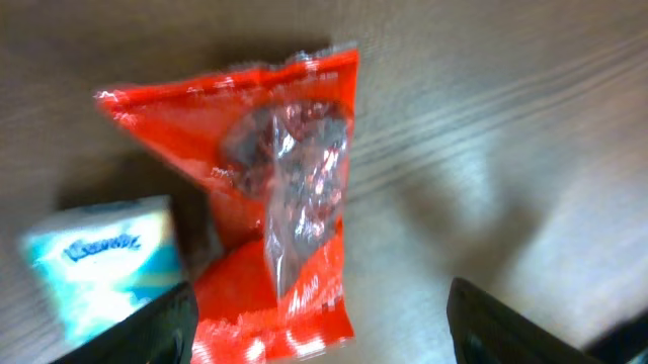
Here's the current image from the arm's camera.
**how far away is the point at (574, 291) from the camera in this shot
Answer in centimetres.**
31.9 cm

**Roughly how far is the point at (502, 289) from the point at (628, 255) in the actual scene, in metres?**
0.169 m

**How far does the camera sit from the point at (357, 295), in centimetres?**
22.3 cm

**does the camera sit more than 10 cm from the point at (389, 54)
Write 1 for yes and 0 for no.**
1

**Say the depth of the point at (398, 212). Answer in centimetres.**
21.3 cm

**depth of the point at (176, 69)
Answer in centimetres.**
14.6 cm

